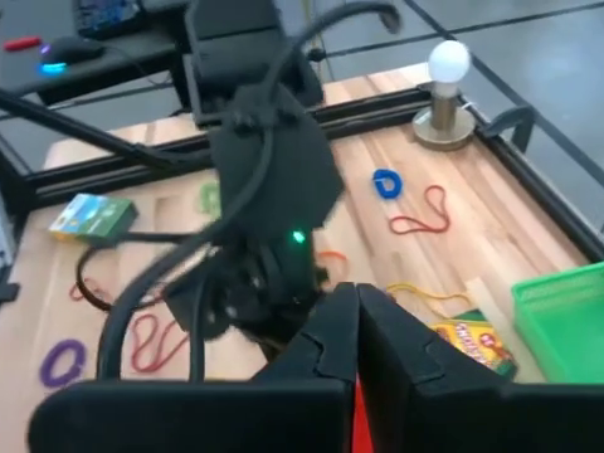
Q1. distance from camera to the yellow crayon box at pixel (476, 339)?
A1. 39.8 cm.

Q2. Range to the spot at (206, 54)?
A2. 25.9 cm.

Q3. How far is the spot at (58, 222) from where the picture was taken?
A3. 59.2 cm.

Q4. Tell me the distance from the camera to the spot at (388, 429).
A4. 7.4 cm.

